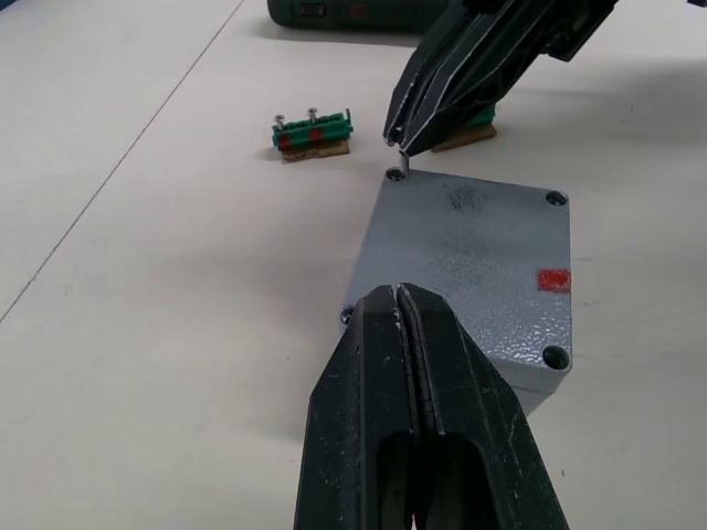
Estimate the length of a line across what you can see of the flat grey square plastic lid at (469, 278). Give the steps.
Actual size ≈ 6.6 cm
Opposite edges: (362, 243), (570, 311)
Apparent size = √((570 - 362)² + (311 - 243)²) = 219 px
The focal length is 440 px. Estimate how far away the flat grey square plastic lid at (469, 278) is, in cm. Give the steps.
Depth = focal length × actual size / apparent size = 440 × 6.6 / 219 = 13.3 cm
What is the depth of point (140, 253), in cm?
22.3
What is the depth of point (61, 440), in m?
0.169
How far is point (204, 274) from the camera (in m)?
0.211
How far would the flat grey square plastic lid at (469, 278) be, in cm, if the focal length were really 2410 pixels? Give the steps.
Depth = focal length × actual size / apparent size = 2410 × 6.6 / 219 = 72.6 cm
